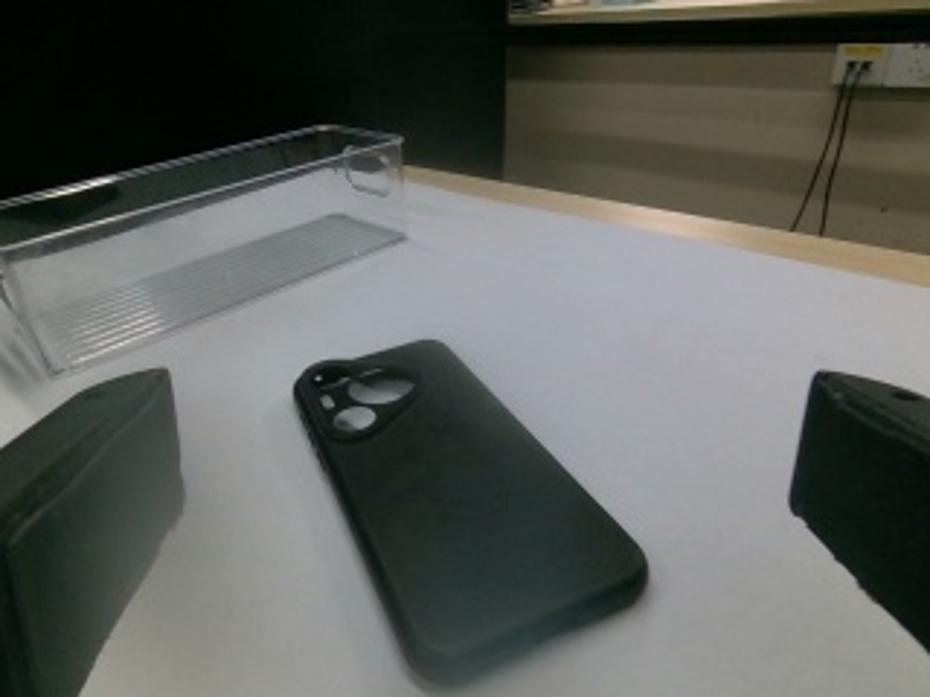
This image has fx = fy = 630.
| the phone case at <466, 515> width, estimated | 3 inches |
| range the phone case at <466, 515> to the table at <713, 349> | 6 inches |
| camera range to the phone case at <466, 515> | 8 inches |
